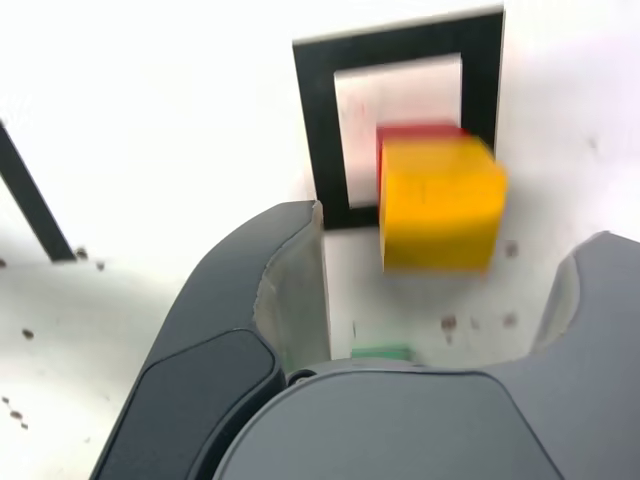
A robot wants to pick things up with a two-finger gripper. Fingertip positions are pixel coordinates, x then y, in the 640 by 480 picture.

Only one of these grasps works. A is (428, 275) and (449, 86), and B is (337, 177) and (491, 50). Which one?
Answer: A

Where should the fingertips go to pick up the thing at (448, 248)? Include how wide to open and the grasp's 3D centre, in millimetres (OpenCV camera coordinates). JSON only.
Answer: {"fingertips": [[353, 215], [512, 175]], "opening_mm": 65, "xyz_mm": [46, -18, 160]}

